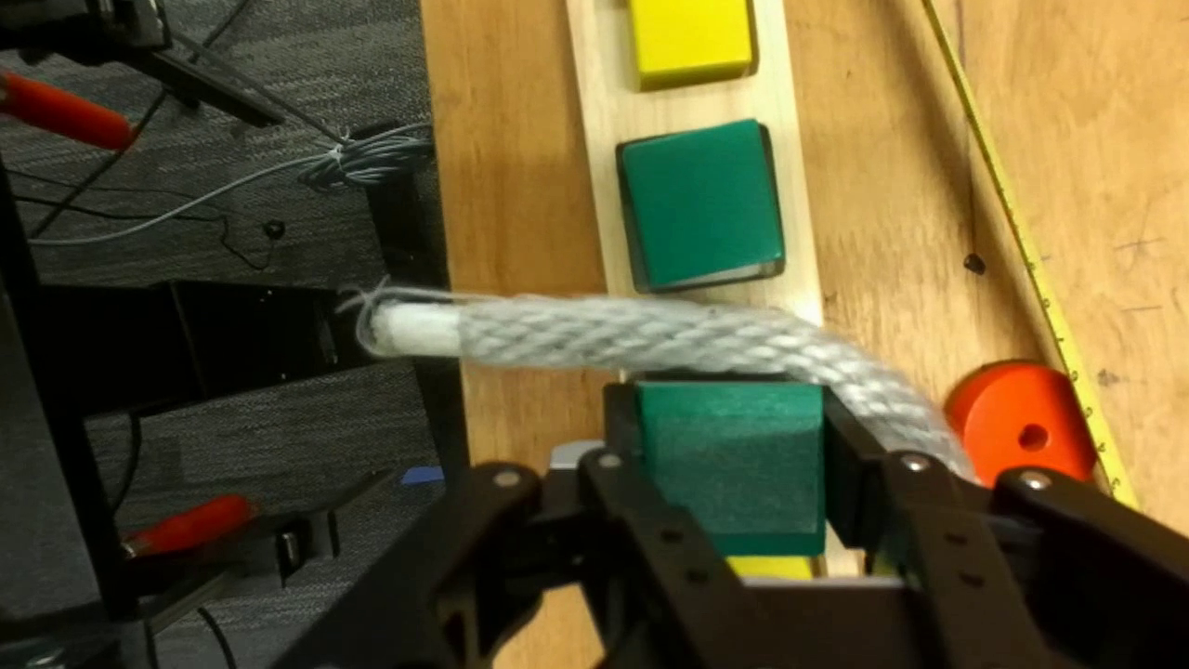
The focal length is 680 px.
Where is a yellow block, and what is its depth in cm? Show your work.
Pixel: (695, 49)
Endpoints: (635, 45), (750, 35)
Apparent size = √((750 − 635)² + (45 − 35)²) = 115 px
Real size ≈ 2.8 cm
Depth = focal length × real size / apparent size = 680 × 2.8 / 115 = 16.6 cm
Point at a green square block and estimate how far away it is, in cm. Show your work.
Pixel: (695, 175)
Endpoints: (690, 131), (712, 284)
Apparent size = √((712 − 690)² + (284 − 131)²) = 155 px
Real size ≈ 3.6 cm
Depth = focal length × real size / apparent size = 680 × 3.6 / 155 = 15.8 cm
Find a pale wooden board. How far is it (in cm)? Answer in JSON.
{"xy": [629, 114], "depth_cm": 17.3}
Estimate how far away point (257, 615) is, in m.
1.129
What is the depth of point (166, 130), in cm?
109.8
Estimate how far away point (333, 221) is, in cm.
108.2
